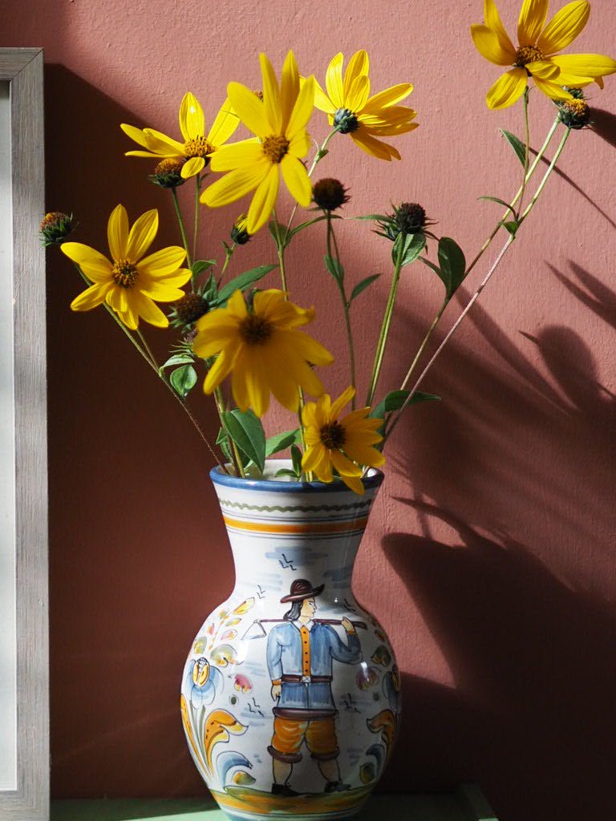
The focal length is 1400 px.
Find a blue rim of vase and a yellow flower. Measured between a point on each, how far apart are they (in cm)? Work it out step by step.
Blue rim of vase: at (293, 486), depth: about 80.2 cm
Yellow flower: at (269, 144), depth: about 74.9 cm
Difference across the image: about 18.6 cm
Depth difference = 80.2 - 74.9 = 5.3 cm
Distance = sqrt(difference across the image^2 + depth difference^2) = sqrt(18.6^2 + 5.3^2) = 19.3 cm
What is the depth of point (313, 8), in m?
0.902
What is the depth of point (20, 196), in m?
0.860
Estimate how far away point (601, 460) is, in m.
0.936
